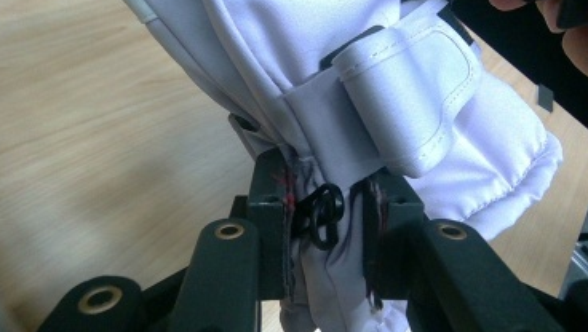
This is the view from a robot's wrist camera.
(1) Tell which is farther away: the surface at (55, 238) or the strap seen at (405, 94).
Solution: surface at (55, 238)
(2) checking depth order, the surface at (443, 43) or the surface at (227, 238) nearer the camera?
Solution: surface at (227, 238)
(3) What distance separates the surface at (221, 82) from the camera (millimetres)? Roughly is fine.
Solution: 89
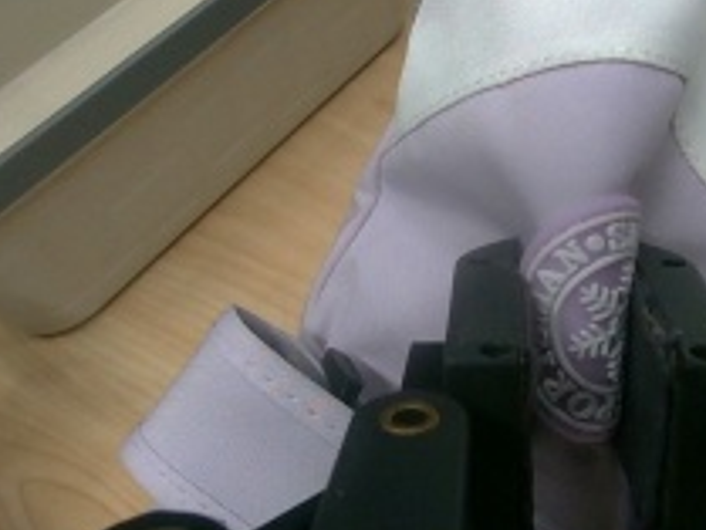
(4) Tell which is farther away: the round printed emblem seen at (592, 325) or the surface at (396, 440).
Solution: round printed emblem seen at (592, 325)
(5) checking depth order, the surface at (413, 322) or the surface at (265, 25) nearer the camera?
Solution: surface at (413, 322)
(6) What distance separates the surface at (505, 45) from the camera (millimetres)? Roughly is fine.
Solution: 88
